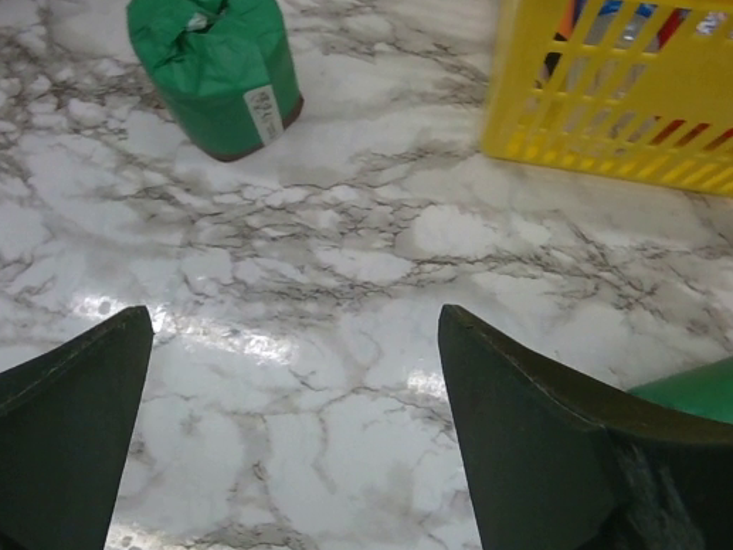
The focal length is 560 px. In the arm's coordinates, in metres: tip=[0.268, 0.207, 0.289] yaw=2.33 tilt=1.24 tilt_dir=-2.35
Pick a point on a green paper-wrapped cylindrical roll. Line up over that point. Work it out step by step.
Green paper-wrapped cylindrical roll: pixel (725, 390)
Going straight down, the gripper lands at: (337, 410)
Error right in the picture: about 0.221 m
Error up in the picture: about 0.000 m
Picture right, in the arm's axes = (cos(yaw), sin(yaw)) = (cos(2.33), sin(2.33)) = (-0.688, 0.725)
Picture up, in the arm's axes = (-sin(yaw), cos(yaw)) = (-0.725, -0.688)
Move = error right * picture right + error up * picture up = 0.221 * (-0.688, 0.725) + 0.000 * (-0.725, -0.688) = (-0.152, 0.160) m
Goal = tip + move = (0.268, 0.207) + (-0.152, 0.160) = (0.116, 0.367) m
Distance to move = sqrt((-0.152)^2 + 0.160^2) = 0.221 m
Already lined up (within 0.02 m)? 0.221 >= 0.02, so no
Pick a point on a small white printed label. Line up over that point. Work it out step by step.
Small white printed label: pixel (261, 99)
Going straight down, the gripper lands at: (337, 410)
Error right in the picture: about -0.043 m
Error up in the picture: about 0.201 m
Picture right, in the arm's axes = (cos(yaw), sin(yaw)) = (cos(2.33), sin(2.33)) = (-0.688, 0.725)
Picture up, in the arm's axes = (-sin(yaw), cos(yaw)) = (-0.725, -0.688)
Move = error right * picture right + error up * picture up = -0.043 * (-0.688, 0.725) + 0.201 * (-0.725, -0.688) = (-0.116, -0.169) m
Goal = tip + move = (0.268, 0.207) + (-0.116, -0.169) = (0.152, 0.038) m
Distance to move = sqrt((-0.116)^2 + (-0.169)^2) = 0.205 m
Already lined up (within 0.02 m)? 0.205 >= 0.02, so no
